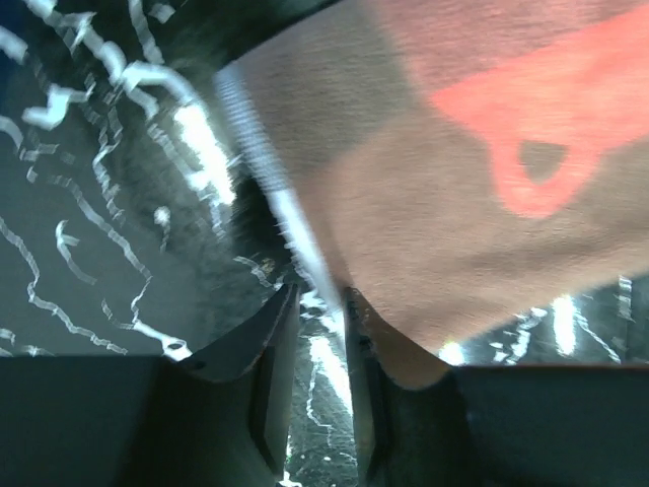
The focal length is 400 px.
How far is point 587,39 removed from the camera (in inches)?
4.95

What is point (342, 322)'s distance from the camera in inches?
7.23

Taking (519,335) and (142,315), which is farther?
(519,335)

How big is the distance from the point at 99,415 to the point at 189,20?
0.407ft

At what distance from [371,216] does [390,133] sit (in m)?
0.030

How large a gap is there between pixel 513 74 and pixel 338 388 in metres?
0.162

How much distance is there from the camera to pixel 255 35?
12.4 cm

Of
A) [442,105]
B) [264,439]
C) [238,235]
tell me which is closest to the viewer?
[264,439]

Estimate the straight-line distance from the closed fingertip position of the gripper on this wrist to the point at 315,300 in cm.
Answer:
2.9

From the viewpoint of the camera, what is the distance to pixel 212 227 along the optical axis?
0.508ft

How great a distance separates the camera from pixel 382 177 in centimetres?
13.8

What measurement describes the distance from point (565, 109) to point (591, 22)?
0.085 ft

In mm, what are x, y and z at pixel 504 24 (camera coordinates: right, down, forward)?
(55, -69, 121)

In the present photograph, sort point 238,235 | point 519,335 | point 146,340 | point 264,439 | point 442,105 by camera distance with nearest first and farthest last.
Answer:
point 264,439 → point 442,105 → point 238,235 → point 146,340 → point 519,335

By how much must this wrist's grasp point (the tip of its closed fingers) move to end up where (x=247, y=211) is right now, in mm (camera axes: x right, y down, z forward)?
(-28, -33, 4)

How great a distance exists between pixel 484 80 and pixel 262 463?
0.126 meters

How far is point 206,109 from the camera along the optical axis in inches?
5.25

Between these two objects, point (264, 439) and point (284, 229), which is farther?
point (284, 229)

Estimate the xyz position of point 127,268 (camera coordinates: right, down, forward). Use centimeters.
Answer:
(-8.1, 0.9, 15.9)

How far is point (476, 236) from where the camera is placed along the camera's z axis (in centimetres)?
15.1

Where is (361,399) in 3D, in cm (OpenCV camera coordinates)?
(0.8, 3.6, 9.3)

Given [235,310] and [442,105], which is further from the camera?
[235,310]

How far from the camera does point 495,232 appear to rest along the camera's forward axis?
151 millimetres

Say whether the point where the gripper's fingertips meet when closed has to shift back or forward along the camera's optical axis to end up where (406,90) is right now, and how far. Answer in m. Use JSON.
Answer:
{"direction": "back", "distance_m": 0.022}

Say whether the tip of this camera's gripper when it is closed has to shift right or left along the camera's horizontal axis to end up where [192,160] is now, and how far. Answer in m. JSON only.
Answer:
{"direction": "left", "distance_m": 0.046}

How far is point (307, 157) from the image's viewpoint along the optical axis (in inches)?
5.24

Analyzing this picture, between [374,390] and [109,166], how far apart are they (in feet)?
0.401
